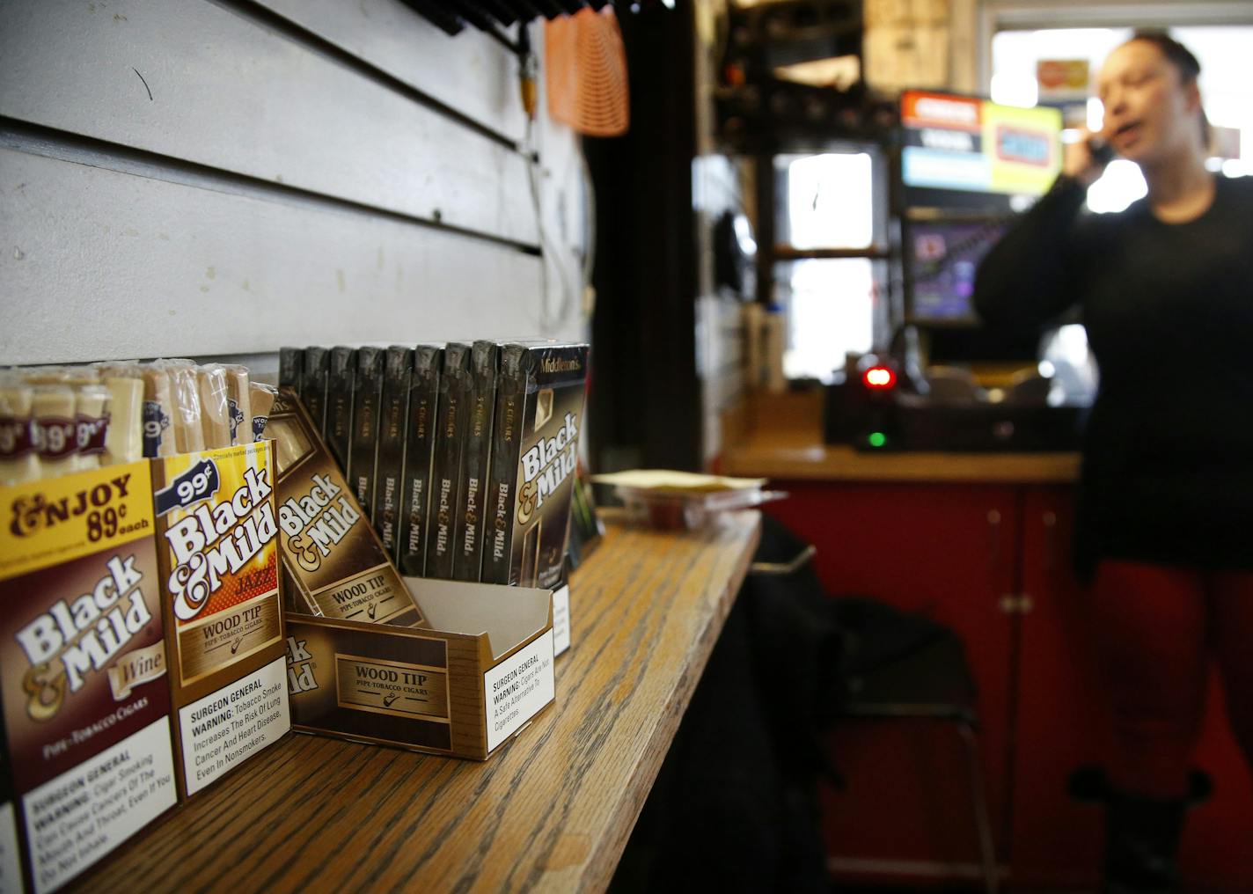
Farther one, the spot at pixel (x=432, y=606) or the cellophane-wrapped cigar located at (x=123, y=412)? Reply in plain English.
The spot at pixel (x=432, y=606) sits farther back.
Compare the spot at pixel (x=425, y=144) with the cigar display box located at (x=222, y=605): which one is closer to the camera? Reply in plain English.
I'd say the cigar display box located at (x=222, y=605).
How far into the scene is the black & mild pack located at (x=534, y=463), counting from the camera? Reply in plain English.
It's roughly 59.0 cm from the lens.
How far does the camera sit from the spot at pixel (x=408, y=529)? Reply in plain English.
The spot at pixel (x=408, y=529) sits about 60.0 cm away.
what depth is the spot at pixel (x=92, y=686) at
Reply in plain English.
Looks like 47.0 cm.
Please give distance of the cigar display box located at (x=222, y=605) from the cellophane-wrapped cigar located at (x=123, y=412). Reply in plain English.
~9.2 cm
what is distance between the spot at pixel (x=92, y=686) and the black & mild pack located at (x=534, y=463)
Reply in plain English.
About 21.9 cm, straight-line.
